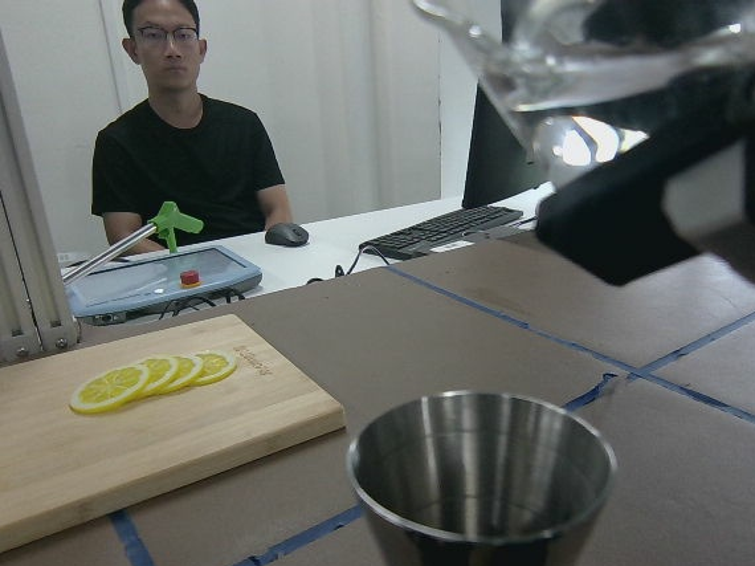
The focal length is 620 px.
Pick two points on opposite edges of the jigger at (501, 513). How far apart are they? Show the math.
Real size ≈ 3.9 cm
Edges: (364, 513), (596, 513)
Size in the image = 596 − 364 = 232 px
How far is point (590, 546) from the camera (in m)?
0.339
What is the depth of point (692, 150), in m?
0.085
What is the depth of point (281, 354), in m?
0.537
